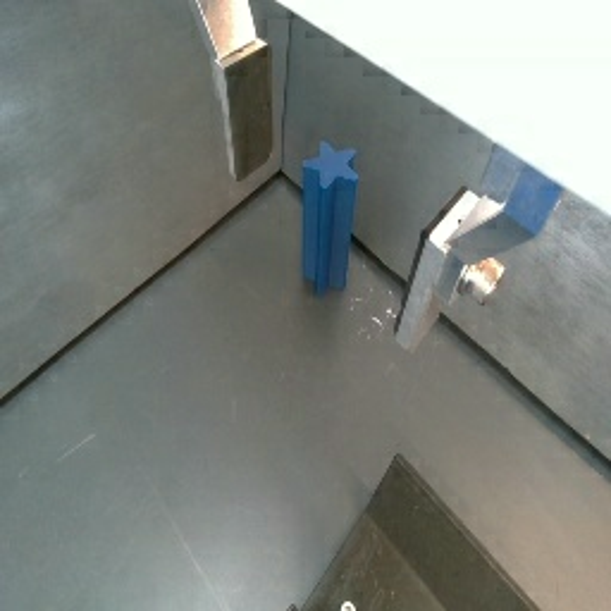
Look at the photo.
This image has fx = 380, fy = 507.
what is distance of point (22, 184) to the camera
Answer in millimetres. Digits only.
304
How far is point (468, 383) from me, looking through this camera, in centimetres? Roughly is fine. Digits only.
32
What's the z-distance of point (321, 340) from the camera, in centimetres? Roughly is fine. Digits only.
34
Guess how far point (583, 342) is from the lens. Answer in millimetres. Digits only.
283
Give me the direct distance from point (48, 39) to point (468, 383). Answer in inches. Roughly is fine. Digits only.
16
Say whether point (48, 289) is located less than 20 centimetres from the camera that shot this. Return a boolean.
False
